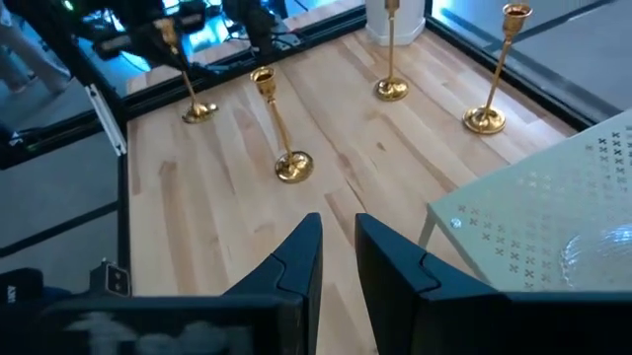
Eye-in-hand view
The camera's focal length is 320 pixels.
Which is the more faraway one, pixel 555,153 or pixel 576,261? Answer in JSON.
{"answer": "pixel 555,153"}
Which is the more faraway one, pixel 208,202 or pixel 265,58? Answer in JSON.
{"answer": "pixel 265,58"}
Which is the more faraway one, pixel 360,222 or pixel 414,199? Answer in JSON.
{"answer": "pixel 414,199"}
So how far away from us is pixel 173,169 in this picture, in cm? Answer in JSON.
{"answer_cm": 61.6}
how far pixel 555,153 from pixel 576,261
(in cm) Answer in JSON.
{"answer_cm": 11.5}
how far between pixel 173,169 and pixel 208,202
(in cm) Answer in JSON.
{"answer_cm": 12.7}
